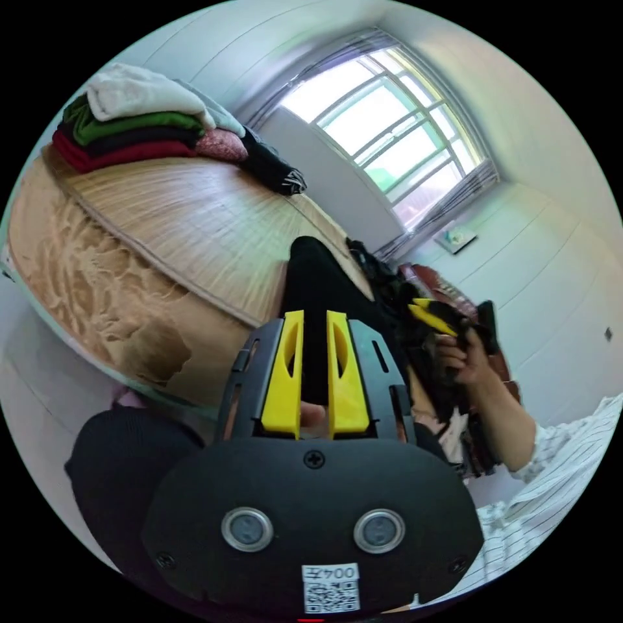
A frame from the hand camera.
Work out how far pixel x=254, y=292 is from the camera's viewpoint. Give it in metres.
About 0.32 metres
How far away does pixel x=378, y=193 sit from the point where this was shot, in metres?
About 2.63 metres
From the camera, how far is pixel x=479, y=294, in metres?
About 1.84 metres
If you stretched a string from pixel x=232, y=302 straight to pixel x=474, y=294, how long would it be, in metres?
About 2.82 metres
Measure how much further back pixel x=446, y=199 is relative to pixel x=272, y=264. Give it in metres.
About 2.02 metres
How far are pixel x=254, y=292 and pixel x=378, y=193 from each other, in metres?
About 3.35 metres
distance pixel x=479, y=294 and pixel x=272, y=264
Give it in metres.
About 2.70 metres
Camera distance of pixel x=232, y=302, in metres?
About 0.27 metres
